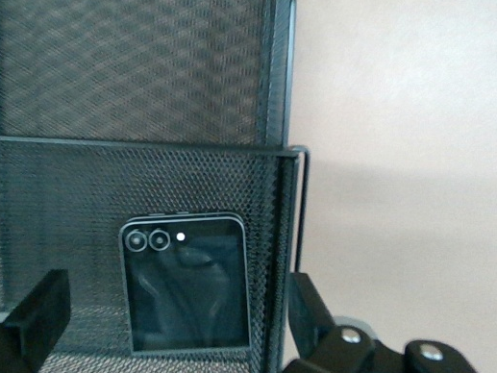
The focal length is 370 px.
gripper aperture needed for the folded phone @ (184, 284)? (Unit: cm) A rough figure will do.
7 centimetres.
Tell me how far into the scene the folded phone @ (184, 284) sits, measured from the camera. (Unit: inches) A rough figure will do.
8 inches.
